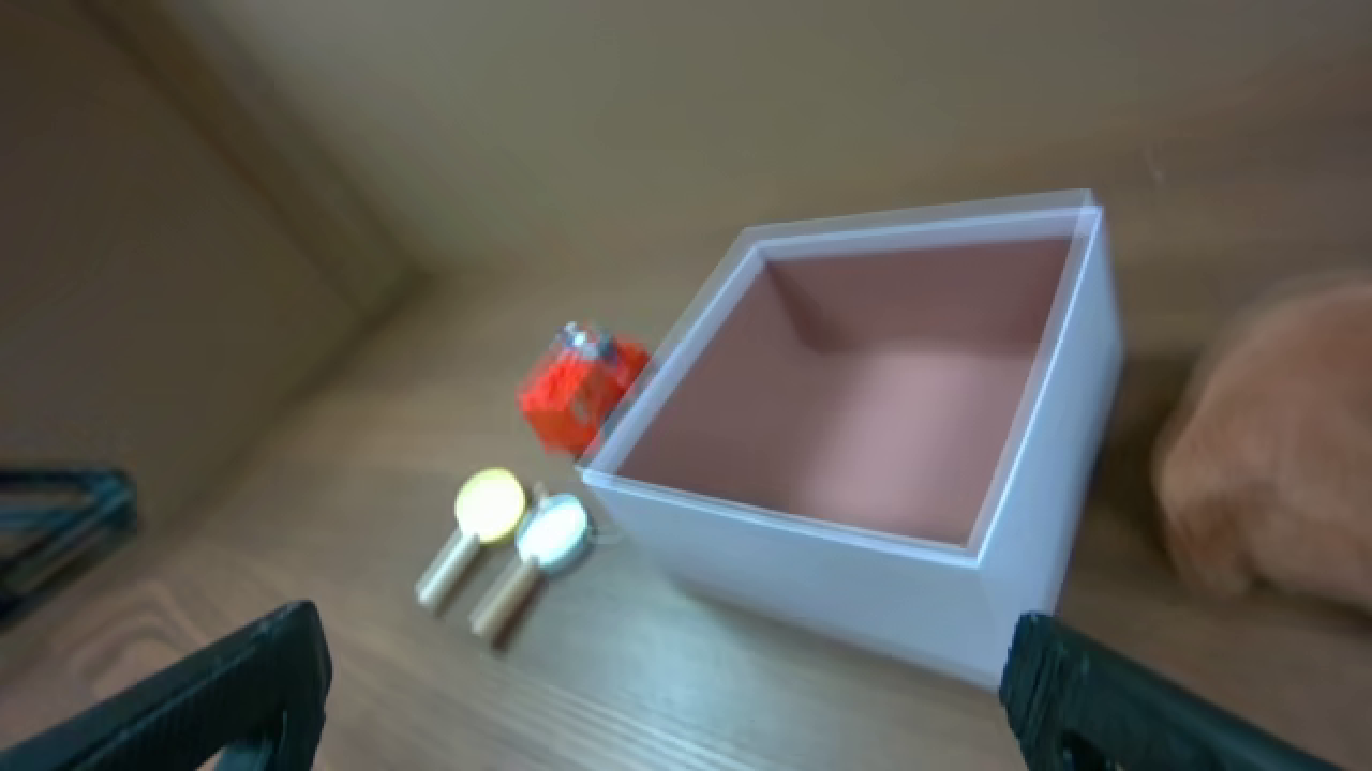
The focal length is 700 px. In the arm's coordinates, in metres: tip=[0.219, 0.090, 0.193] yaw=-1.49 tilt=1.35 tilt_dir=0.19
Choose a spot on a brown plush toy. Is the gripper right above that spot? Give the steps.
Brown plush toy: at (1265, 446)
Going straight down, the gripper lands: below the image
Offset right in the image ≈ 0.136 m
Offset up in the image ≈ 0.106 m
Image right, in the arm's axes = (cos(yaw), sin(yaw)) = (cos(-1.49), sin(-1.49)) = (0.081, -0.997)
Image up, in the arm's axes = (-sin(yaw), cos(yaw)) = (0.997, 0.081)
Move = offset right * image right + offset up * image up = 0.136 * (0.081, -0.997) + 0.106 * (0.997, 0.081) = (0.117, -0.127) m
Target = tip + move = (0.219, 0.090) + (0.117, -0.127) = (0.336, -0.037) m
Distance to move = sqrt(0.117^2 + (-0.127)^2) = 0.173 m
Lined up (within 0.02 m)? 0.173 >= 0.02, so no
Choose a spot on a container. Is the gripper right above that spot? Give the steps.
Container: at (841, 459)
Going straight down, the gripper lands: below the image
Offset right in the image ≈ -0.006 m
Offset up in the image ≈ 0.227 m
Image right, in the arm's axes = (cos(yaw), sin(yaw)) = (cos(-1.49), sin(-1.49)) = (0.081, -0.997)
Image up, in the arm's axes = (-sin(yaw), cos(yaw)) = (0.997, 0.081)
Move = offset right * image right + offset up * image up = -0.006 * (0.081, -0.997) + 0.227 * (0.997, 0.081) = (0.226, 0.024) m
Target = tip + move = (0.219, 0.090) + (0.226, 0.024) = (0.445, 0.114) m
Distance to move = sqrt(0.226^2 + 0.024^2) = 0.227 m
Lined up (within 0.02 m)? 0.227 >= 0.02, so no
